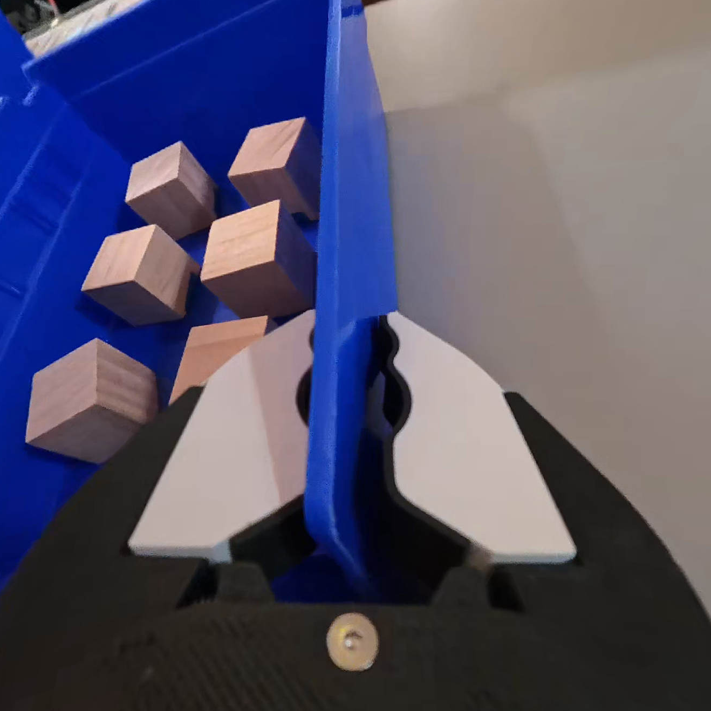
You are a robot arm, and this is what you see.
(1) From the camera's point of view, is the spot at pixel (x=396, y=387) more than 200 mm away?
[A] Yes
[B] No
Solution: [B]
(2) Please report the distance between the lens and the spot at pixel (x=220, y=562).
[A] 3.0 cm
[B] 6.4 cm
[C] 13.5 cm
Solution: [B]
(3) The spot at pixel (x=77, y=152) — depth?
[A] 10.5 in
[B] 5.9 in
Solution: [A]
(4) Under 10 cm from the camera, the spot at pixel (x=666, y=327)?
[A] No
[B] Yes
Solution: [A]
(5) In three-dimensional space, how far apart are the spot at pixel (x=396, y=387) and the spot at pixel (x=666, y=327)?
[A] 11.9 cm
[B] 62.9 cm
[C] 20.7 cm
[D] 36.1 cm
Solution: [A]
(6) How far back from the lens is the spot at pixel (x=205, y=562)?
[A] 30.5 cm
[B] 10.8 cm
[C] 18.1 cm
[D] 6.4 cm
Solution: [D]
